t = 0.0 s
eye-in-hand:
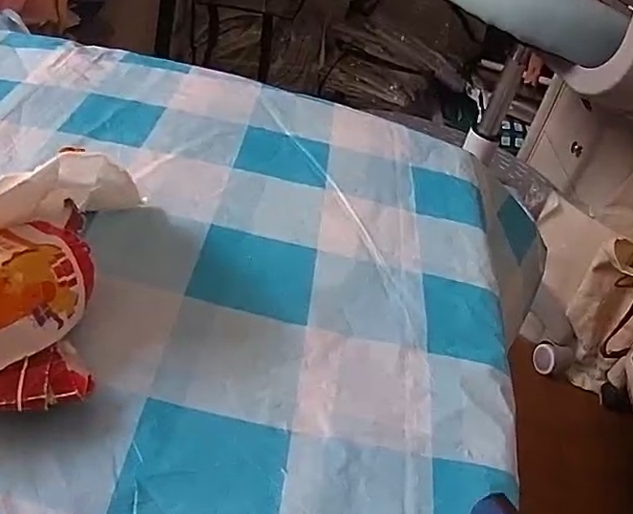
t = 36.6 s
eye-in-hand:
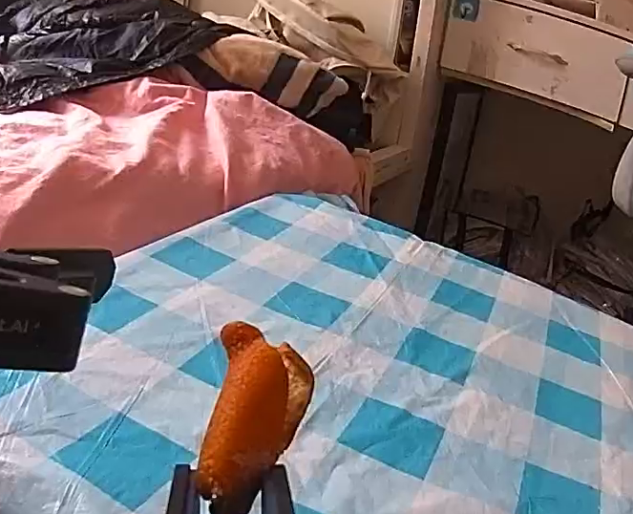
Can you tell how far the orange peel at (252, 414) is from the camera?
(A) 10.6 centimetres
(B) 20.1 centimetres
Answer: A
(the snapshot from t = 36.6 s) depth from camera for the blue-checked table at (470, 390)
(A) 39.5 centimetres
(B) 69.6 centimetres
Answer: A
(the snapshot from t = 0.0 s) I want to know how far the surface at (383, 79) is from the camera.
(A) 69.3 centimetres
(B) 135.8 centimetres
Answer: B
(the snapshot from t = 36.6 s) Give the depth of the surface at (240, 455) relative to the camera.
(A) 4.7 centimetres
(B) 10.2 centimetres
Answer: B
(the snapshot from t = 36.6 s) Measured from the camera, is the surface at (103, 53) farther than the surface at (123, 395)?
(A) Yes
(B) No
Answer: A
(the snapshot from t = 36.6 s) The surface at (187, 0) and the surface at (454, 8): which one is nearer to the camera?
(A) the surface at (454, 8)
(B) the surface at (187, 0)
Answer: A
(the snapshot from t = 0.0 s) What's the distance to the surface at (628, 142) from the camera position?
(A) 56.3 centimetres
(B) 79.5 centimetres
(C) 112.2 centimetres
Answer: B
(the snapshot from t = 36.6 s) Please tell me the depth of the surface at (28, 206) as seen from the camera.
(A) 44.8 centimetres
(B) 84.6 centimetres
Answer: A
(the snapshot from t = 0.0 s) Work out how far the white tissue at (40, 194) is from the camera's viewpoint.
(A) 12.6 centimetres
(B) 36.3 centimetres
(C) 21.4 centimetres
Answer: C
